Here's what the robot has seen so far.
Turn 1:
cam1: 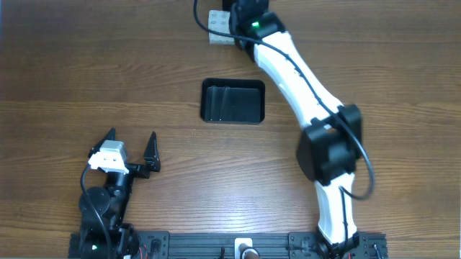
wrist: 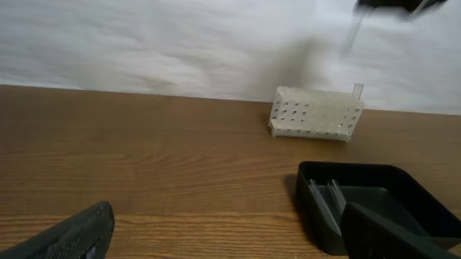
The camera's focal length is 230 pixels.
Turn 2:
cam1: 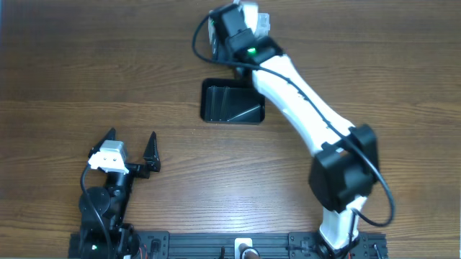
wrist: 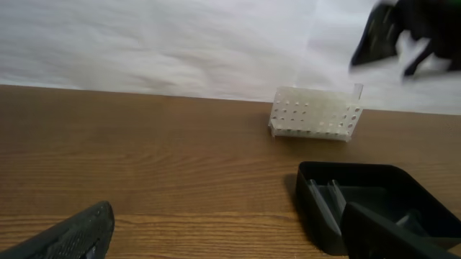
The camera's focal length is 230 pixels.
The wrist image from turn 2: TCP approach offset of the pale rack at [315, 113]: 382 mm
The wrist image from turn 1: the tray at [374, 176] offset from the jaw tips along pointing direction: 241 mm
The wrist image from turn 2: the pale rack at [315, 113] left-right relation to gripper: right
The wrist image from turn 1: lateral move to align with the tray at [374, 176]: 237 mm right
